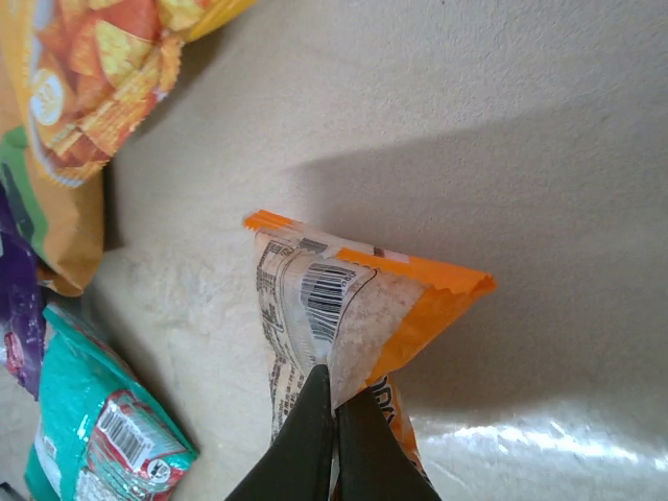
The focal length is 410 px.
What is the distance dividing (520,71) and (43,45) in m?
0.165

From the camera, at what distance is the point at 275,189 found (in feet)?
0.484

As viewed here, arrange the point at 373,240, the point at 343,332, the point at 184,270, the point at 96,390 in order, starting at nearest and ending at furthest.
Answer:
the point at 343,332 → the point at 373,240 → the point at 184,270 → the point at 96,390

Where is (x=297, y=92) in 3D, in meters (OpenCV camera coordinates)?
(-0.011, -0.051, 0.134)

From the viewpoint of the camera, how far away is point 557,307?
0.094 metres

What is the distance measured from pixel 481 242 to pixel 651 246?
34mm

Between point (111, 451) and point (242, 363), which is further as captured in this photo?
point (111, 451)

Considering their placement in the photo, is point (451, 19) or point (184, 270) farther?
point (184, 270)

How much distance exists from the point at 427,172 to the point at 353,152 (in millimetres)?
25

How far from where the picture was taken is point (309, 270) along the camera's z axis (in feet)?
0.320

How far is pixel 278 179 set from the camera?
0.479 feet

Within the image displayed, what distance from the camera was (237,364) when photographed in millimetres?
177

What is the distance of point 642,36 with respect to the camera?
78 mm

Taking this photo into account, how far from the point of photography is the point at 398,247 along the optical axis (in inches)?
4.68

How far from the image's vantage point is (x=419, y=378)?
12.0cm

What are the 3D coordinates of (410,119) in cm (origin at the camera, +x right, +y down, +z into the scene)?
(2.1, -3.5, 11.1)

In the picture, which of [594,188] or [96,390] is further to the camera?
[96,390]

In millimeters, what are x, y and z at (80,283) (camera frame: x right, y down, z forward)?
(-125, 18, 203)

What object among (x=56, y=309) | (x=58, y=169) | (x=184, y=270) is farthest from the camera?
(x=56, y=309)

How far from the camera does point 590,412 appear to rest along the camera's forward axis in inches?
3.66

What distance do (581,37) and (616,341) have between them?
0.065 meters

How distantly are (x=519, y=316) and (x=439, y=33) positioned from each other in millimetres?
73
